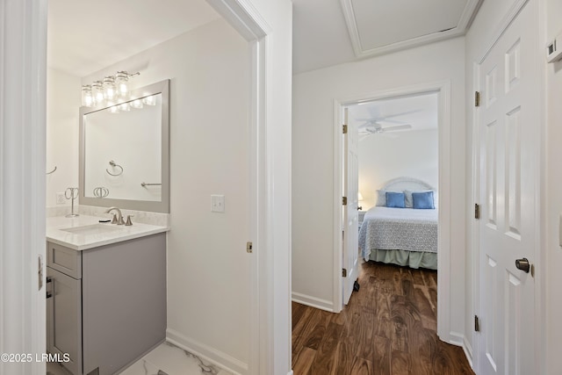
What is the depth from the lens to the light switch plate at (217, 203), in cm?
159.1
